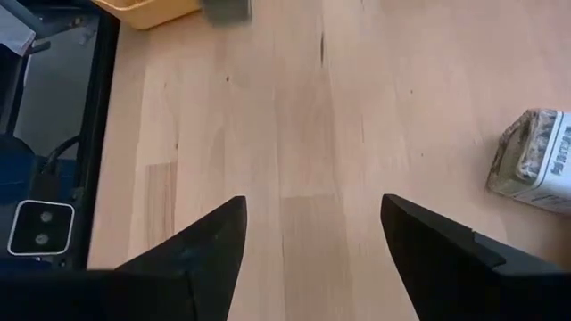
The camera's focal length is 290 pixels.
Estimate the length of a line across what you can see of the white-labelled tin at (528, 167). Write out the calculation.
Real size ≈ 5.2 cm
Edge pixels: (528, 110), (528, 203)
Size in pixels = 203 − 110 = 93 px
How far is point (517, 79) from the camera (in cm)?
19.2
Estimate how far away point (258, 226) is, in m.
0.220
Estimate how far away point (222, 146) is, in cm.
24.9
